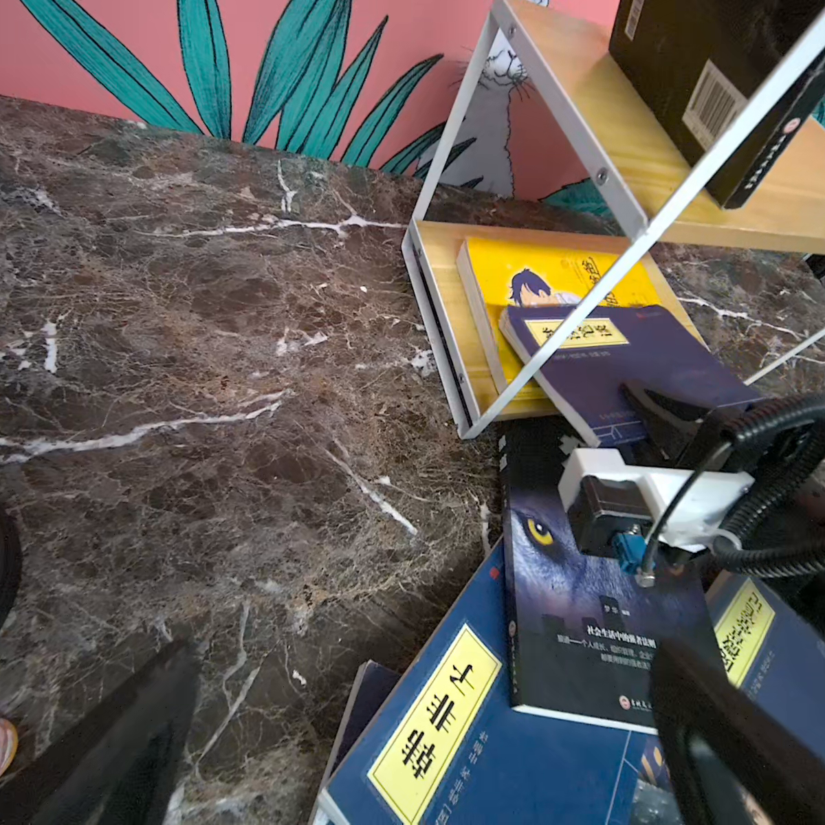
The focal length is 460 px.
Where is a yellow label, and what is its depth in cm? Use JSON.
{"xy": [416, 754], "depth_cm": 22.4}
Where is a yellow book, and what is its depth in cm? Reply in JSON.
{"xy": [509, 273], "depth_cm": 40.6}
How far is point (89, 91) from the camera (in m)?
0.420
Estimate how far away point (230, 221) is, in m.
0.412
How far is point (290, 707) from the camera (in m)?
0.254
